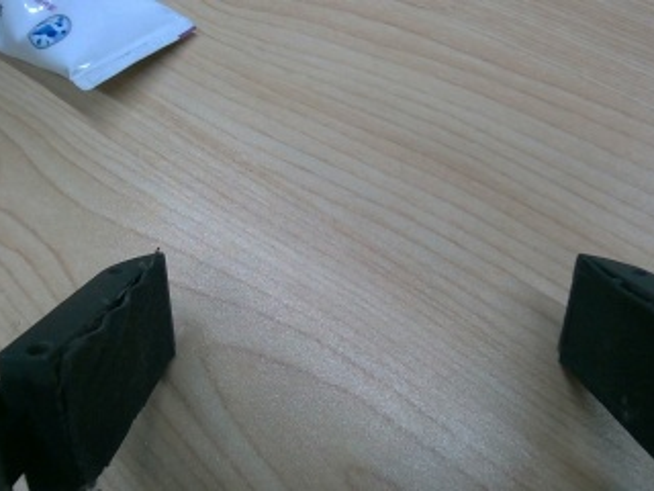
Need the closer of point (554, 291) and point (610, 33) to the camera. point (554, 291)
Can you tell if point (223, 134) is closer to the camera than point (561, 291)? no
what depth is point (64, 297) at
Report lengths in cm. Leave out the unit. 10.5
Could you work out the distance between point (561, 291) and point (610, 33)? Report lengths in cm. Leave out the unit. 10.0
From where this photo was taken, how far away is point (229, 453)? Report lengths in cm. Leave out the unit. 8.9
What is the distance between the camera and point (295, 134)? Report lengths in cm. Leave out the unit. 12.7
